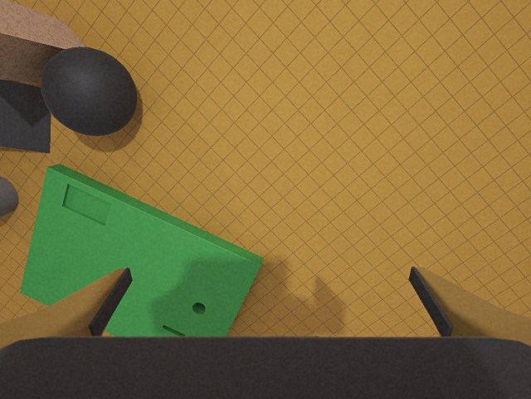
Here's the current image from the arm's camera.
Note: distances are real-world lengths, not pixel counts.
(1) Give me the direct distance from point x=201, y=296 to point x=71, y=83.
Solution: 21 cm
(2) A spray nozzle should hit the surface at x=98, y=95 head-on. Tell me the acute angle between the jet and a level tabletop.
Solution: 50 deg
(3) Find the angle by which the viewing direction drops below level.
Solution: 72 deg
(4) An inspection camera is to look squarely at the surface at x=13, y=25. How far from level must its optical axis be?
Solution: 0 deg
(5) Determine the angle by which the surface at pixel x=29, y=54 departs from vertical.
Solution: 0 deg
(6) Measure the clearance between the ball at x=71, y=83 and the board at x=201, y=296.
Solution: 5 cm
